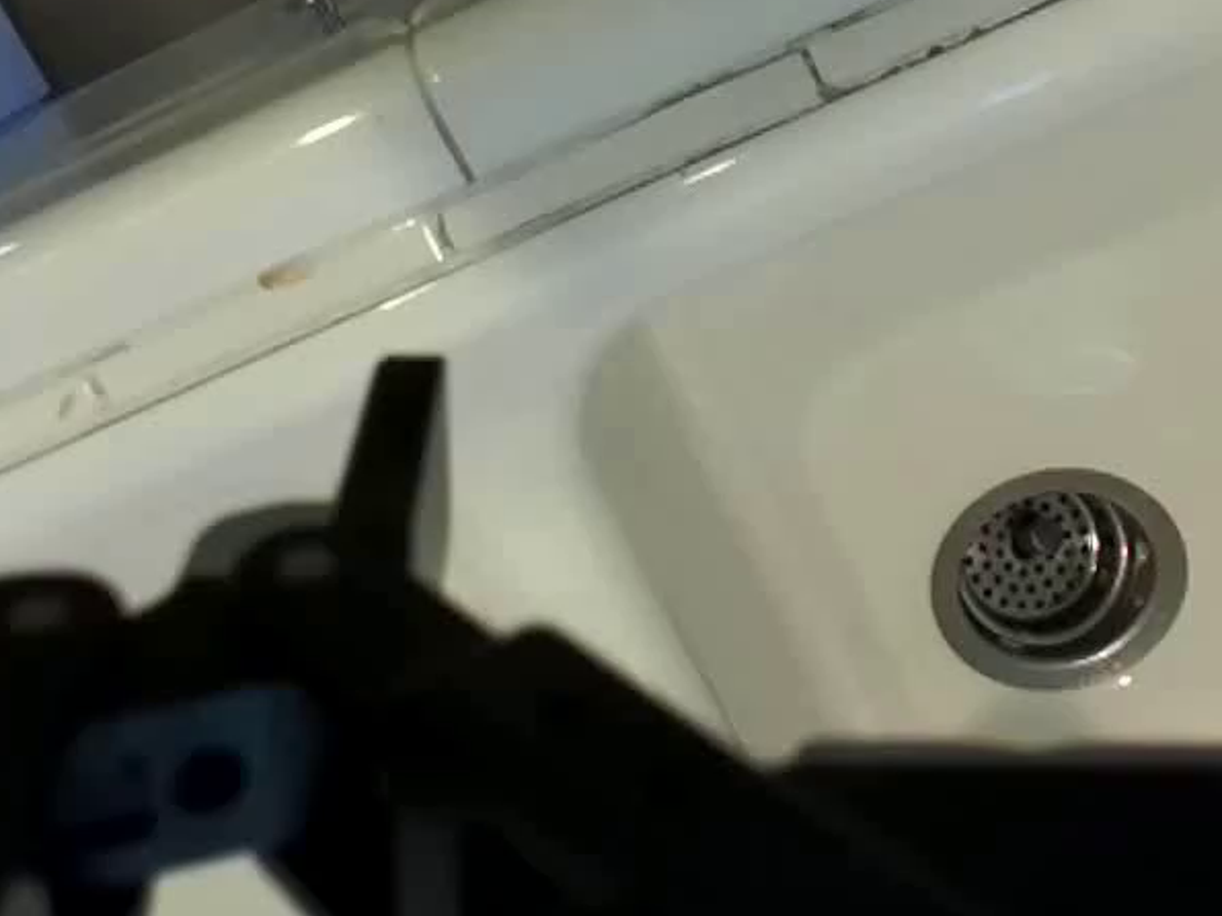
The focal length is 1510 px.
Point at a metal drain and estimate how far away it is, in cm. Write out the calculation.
Pixel: (1066, 557)
Endpoints: (933, 579), (1186, 579)
Apparent size = 1186 - 933 = 253 px
Real size ≈ 11.3 cm
Distance = focal length * real size / apparent size = 1510 * 11.3 / 253 = 67.4 cm
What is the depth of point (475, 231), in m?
0.397
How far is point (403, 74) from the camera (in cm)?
38.1
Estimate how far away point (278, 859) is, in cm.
11.5
